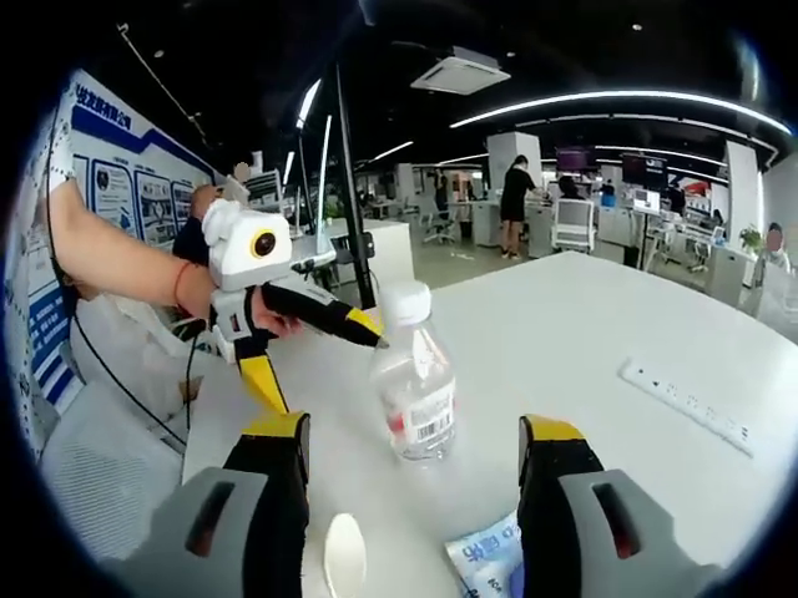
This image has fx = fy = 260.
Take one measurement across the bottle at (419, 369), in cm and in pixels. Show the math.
Physical span ≈ 5.3 cm
Edge pixels: (374, 383), (448, 361)
Span in pixels = √((448 - 374)² + (383 - 361)²) = 77 px
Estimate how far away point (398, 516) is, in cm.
17.1
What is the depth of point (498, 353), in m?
0.377
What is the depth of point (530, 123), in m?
4.296
